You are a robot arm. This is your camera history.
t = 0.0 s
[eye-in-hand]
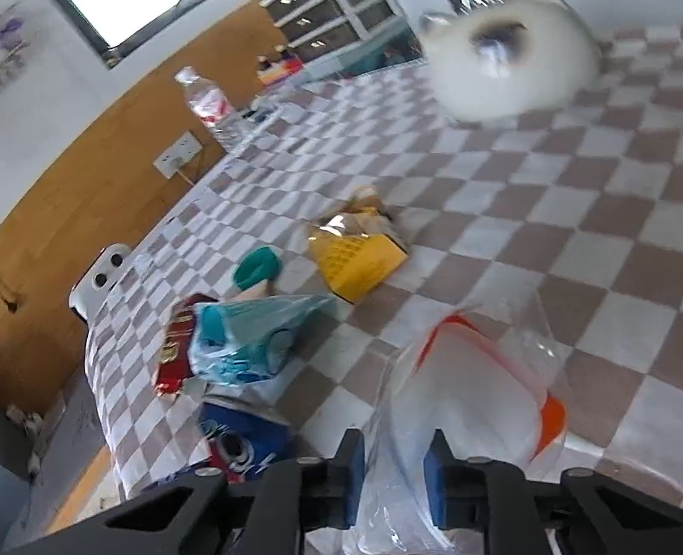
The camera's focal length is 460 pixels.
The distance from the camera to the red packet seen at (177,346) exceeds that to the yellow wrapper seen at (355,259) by 55mm.
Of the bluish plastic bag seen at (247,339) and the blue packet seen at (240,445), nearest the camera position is the blue packet.
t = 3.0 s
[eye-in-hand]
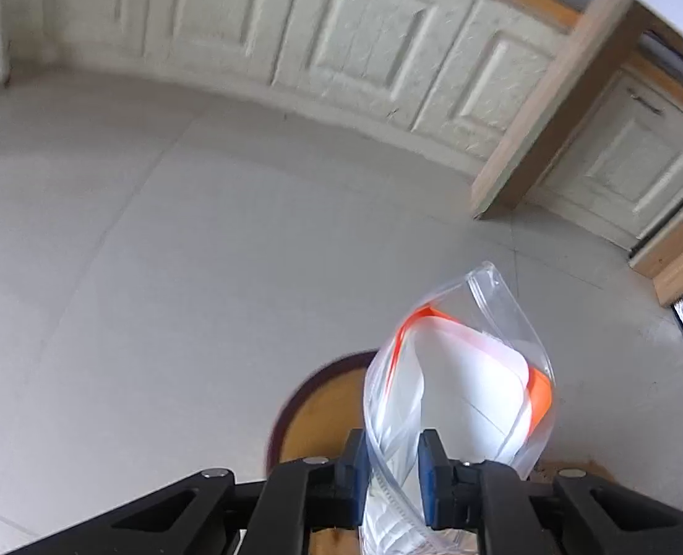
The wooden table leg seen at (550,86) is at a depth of 777mm.
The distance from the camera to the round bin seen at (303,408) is 381mm.
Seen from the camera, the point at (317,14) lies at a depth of 859mm.
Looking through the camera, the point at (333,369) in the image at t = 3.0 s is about 401mm away.
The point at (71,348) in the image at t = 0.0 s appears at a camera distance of 1384mm.
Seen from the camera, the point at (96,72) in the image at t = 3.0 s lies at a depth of 1012mm.
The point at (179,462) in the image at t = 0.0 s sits 308mm from the camera.
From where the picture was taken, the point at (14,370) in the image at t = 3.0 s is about 542mm away.
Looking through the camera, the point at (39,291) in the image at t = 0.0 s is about 1307mm away.
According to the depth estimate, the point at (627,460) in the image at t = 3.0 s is 713mm from the camera.
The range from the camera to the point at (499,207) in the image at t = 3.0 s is 1061mm.
